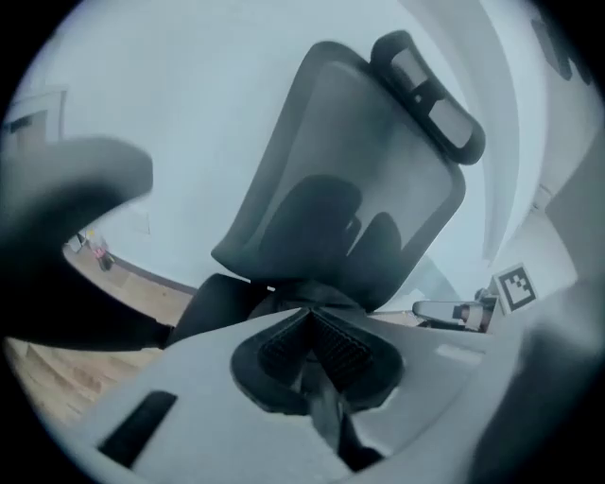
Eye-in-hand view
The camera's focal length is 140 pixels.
The point at (436, 218) is at a depth of 33 cm.
Along the camera's viewing axis, the point at (333, 185) is 26 cm out.
Of the point at (297, 189) and the point at (253, 258), the lower depth value goes to the point at (297, 189).
Relative to the camera, the point at (334, 200) sits at a depth of 27 cm.
